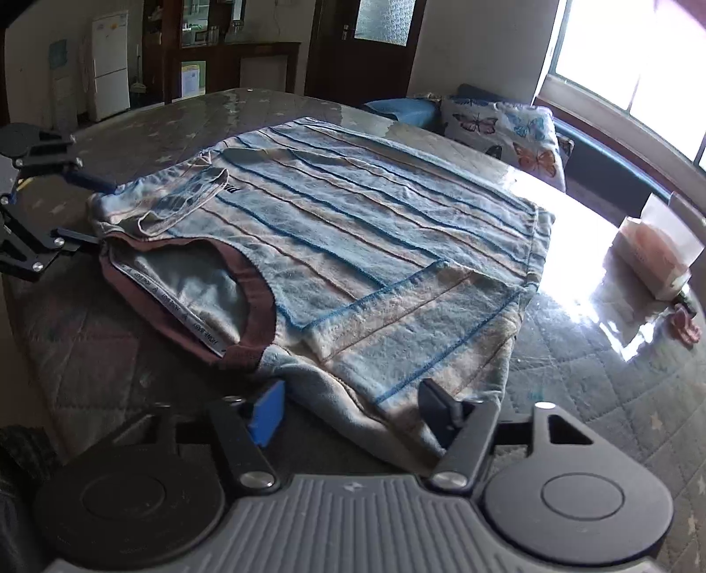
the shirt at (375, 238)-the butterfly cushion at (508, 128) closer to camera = shirt
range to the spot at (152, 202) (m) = 0.260
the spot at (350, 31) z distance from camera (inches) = 73.4
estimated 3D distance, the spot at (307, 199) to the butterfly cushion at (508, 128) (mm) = 1415
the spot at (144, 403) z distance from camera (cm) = 14.4
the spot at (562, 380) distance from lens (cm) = 19.4
